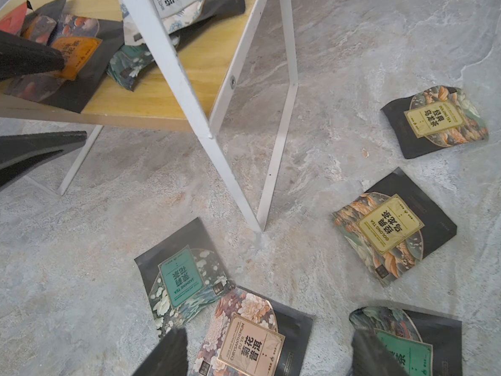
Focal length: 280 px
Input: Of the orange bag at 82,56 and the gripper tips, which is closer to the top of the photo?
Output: The orange bag at 82,56.
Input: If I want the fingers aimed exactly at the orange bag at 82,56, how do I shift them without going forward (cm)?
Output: Left: 14.3 cm; up: 6.9 cm.
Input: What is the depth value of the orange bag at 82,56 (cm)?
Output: 21.7 cm.
